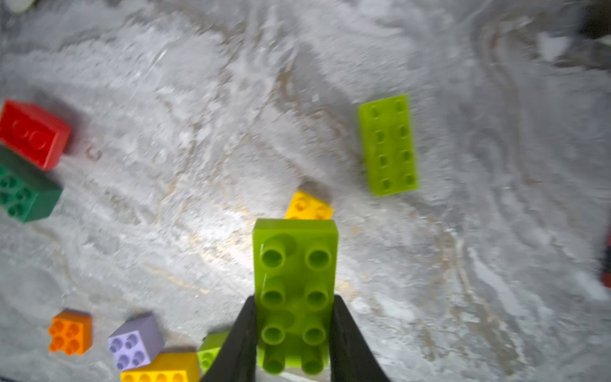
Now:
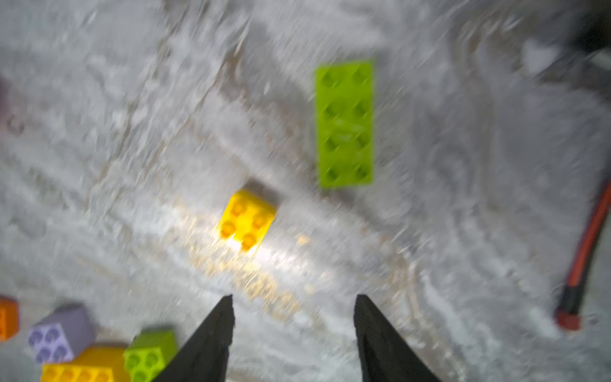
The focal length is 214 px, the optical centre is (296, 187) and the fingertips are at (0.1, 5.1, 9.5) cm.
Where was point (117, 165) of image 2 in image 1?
[184, 178]
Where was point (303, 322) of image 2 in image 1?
[361, 308]
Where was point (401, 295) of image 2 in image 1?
[452, 273]
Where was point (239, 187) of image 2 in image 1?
[295, 187]
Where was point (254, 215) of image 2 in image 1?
[315, 209]
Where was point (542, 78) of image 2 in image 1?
[558, 63]
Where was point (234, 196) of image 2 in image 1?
[296, 196]
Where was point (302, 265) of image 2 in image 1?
[356, 253]
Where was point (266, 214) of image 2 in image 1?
[325, 209]
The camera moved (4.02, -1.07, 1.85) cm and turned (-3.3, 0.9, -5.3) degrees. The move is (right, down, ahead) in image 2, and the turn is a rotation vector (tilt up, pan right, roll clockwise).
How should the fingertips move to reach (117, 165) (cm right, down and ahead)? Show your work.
In image 1: (184, 178)
Lens distortion: small
With the camera's turn undone = (184, 178) rotated by (3.3, -0.9, 5.3) degrees = (181, 155)
Parallax in x = 181 - 117 = 64 px
Pixels from centre = 181 - 296 = -115 px
Depth = (focal length · move right - pixels from centre · move ahead) / parallax = (214 · 4.02 - (-115) · 1.85) / 64 = (860.28 - (-212.75)) / 64 = 1073.03 / 64 = 16.8 cm
Right of the camera = (x - centre x) · depth / focal length = (117 - 296) · 16.8 / 214 = -14.1 cm
Down from the camera = (y - centre y) · depth / focal length = (165 - 187) · 16.8 / 214 = -1.7 cm
From the fingertips = (right, down, depth) - fingertips = (-14.1, -1.7, 16.8) - (0.1, 5.1, 9.5) = (-14.2, -6.8, 7.3) cm
If I closed now, would that point be between the fingertips? no
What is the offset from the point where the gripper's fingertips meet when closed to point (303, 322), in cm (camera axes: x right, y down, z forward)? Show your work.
In image 1: (361, 308)
Lens distortion: small
With the camera's turn undone = (361, 308) rotated by (3.3, -0.9, 5.3) degrees = (345, 297)
Parallax in x = 345 - 303 = 42 px
Pixels from centre = 345 - 296 = 49 px
Depth = (focal length · move right - pixels from centre · move ahead) / parallax = (214 · 4.02 - 49 · 1.85) / 42 = (860.28 - 90.65) / 42 = 769.63 / 42 = 18.3 cm
Right of the camera ≈ 0.6 cm
Down from the camera ≈ 10.8 cm
From the fingertips = (right, down, depth) - fingertips = (0.6, 10.8, 18.3) - (0.1, 5.1, 9.5) = (0.5, 5.7, 8.8) cm
If I closed now, would that point be between the fingertips? no
